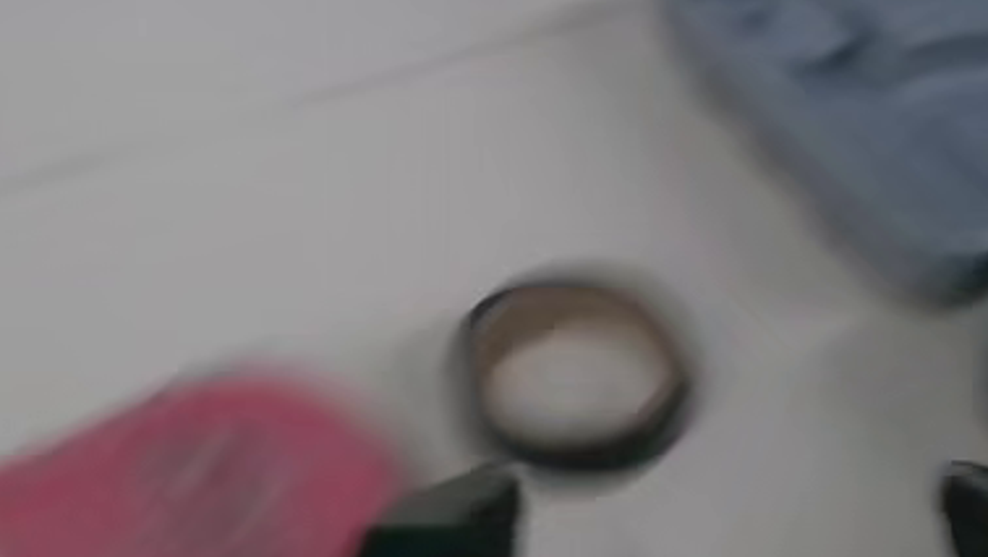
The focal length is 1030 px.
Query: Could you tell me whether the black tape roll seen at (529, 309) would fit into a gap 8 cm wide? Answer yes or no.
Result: Yes.
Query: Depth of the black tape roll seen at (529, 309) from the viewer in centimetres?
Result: 20.2 cm.
